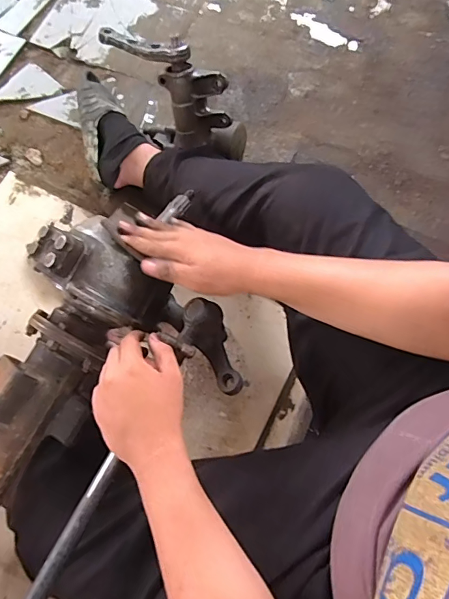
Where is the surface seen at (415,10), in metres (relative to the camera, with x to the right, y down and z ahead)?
(0.451, -0.686, 1.006)

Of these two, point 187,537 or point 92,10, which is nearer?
point 187,537

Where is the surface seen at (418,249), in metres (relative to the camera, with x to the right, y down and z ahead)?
(0.245, -0.066, 0.569)

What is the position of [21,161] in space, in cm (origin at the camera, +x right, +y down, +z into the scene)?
(-48.6, -33.0, 97.3)

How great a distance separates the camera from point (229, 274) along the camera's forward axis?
499 millimetres

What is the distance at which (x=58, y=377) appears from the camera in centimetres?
55.9

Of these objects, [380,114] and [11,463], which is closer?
[11,463]

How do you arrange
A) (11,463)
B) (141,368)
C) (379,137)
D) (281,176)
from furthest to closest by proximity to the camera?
(379,137) > (281,176) > (11,463) > (141,368)

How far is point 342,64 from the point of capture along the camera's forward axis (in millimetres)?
988

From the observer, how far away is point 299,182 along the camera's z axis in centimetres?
64.4

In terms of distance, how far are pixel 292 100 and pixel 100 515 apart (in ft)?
2.977

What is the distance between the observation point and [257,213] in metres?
0.680

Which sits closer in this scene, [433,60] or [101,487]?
[101,487]

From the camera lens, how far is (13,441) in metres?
0.539

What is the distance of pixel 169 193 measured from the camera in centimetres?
81.1

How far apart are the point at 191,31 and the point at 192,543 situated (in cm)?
109.7

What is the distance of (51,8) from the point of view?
3.440 ft

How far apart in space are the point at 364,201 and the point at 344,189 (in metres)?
0.034

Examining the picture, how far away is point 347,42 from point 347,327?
82.3 cm

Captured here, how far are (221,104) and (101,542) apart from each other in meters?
0.899

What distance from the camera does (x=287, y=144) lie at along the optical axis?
0.962m

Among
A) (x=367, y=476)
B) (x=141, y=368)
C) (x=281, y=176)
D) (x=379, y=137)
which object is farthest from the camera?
(x=379, y=137)

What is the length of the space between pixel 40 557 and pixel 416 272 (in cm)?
57.6
